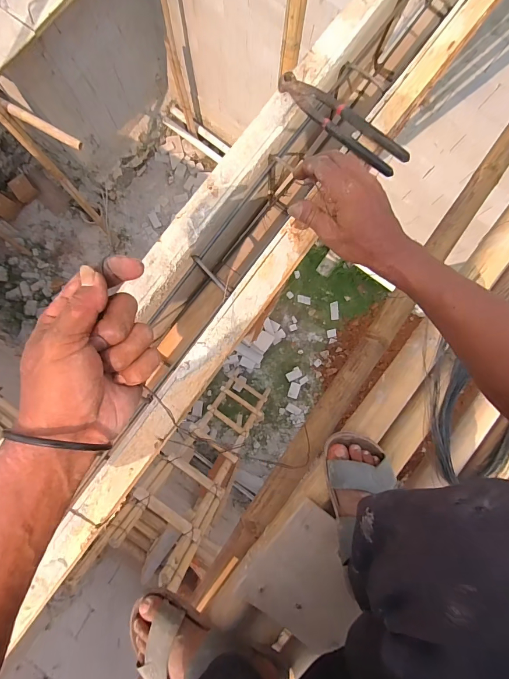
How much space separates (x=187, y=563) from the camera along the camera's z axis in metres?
1.913

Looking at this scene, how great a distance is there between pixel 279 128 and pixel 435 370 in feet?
1.480

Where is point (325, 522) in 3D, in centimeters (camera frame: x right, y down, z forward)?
(10.9, 27.9, 52.0)

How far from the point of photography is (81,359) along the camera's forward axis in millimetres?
204

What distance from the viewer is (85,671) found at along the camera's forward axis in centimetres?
161.2

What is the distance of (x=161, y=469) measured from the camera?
247.3 centimetres

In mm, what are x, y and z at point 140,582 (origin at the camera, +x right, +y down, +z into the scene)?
(-692, 1479, 2070)

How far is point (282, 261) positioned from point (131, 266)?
274 mm

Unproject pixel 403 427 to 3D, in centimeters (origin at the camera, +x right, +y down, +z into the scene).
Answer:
(24.6, 14.4, 56.0)

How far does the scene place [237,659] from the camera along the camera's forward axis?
0.467 meters

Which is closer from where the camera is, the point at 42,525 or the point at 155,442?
the point at 42,525

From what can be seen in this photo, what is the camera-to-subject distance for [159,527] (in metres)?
2.187

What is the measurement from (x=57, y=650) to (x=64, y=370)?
2.125m

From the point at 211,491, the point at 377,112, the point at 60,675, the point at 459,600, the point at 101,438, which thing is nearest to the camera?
the point at 459,600

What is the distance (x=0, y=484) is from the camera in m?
0.198

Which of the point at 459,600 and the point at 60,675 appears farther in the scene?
the point at 60,675

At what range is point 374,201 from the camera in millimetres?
314

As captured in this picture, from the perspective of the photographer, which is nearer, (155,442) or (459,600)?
(459,600)

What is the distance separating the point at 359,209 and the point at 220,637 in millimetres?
587

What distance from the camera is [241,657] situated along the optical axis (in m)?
0.473

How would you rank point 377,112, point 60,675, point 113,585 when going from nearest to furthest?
point 377,112 < point 60,675 < point 113,585

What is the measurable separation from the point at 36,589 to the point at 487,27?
3.083 metres

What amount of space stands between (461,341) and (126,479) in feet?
1.367
